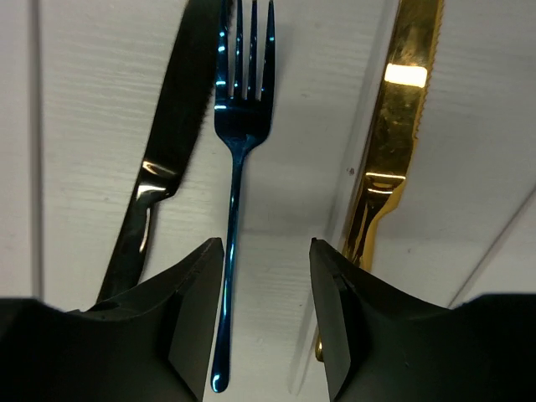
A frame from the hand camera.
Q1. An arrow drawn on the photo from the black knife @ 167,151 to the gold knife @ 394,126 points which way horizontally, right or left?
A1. Right.

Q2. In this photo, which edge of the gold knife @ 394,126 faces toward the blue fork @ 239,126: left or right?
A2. Left.

